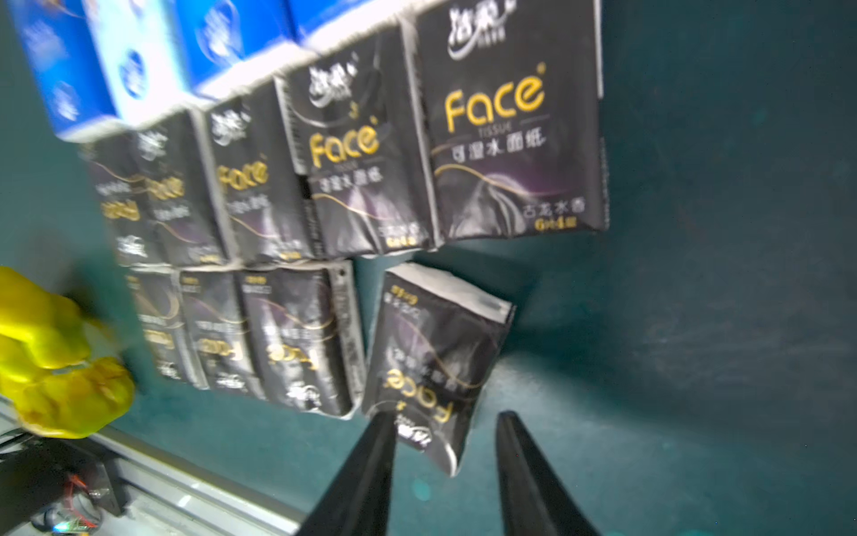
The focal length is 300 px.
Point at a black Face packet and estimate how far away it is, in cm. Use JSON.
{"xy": [442, 324], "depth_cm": 9.9}
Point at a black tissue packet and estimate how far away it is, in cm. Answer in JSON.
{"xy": [510, 56], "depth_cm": 7.8}
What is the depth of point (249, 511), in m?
0.21
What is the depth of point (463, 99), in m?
0.08
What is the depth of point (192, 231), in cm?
13.3
